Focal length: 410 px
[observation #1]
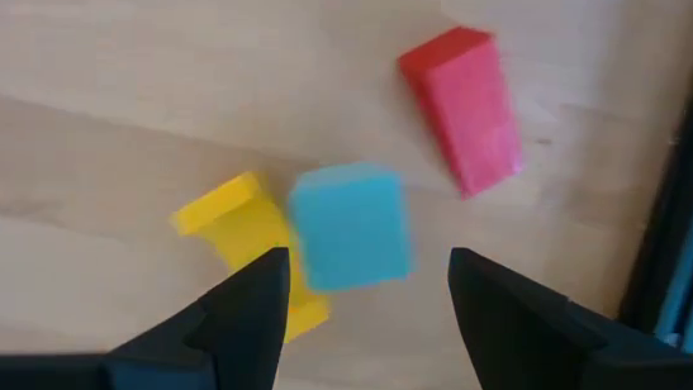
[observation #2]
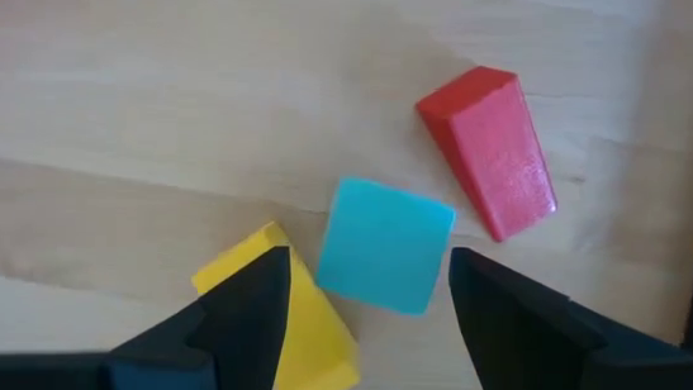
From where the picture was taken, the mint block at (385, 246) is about 0.123 meters away.
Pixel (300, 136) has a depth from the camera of 0.155 meters.
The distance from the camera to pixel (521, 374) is 0.075 meters.
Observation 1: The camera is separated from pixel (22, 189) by 0.156 meters.
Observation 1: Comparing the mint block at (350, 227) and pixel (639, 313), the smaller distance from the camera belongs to the mint block at (350, 227).
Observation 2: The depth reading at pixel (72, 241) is 0.156 meters.
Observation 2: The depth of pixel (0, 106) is 0.150 meters.
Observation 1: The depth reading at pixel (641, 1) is 0.166 meters.
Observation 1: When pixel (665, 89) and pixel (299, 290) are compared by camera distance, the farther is pixel (665, 89).
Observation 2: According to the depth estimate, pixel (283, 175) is 0.157 meters from the camera.
